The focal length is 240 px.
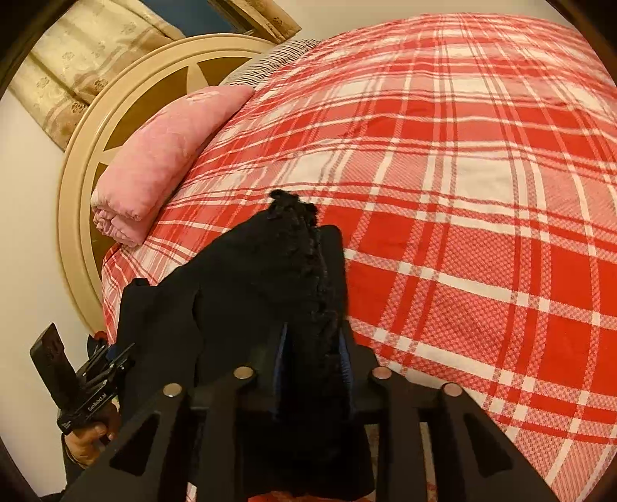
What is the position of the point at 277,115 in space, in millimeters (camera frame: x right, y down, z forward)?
(-59, -268, 358)

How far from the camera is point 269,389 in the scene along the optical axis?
0.248 feet

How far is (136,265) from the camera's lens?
440 millimetres

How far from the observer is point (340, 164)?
19.7 cm

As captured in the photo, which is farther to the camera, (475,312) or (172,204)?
(172,204)

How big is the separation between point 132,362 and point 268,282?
0.679 feet

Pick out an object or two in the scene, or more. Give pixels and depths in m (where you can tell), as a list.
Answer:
- red plaid bedspread (482, 193): 0.117 m
- cream headboard (77, 174)

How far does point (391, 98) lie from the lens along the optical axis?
0.21 m

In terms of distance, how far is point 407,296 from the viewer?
119 mm

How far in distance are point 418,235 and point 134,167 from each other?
591 mm

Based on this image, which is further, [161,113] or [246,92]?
[246,92]

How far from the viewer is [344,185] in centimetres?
18.2

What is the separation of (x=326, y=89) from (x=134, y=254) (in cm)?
58.9

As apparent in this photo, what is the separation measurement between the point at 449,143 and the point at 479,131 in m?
0.03

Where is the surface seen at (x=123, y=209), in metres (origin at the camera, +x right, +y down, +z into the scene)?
(-0.407, -0.123, 0.385)

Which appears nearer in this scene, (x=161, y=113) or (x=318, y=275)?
(x=318, y=275)

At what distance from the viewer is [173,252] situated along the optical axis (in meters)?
0.32

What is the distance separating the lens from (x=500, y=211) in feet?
0.35
